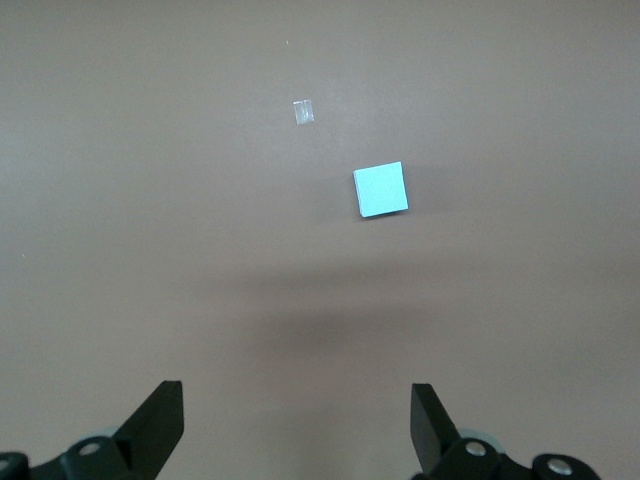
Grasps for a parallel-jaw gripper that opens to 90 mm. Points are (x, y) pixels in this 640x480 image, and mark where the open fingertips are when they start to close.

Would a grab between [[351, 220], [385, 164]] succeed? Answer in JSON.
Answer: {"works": false, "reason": "finger_hits_object"}

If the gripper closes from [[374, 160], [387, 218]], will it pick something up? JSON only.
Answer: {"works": true}

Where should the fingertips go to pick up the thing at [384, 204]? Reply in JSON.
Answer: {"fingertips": [[349, 194], [410, 184]]}

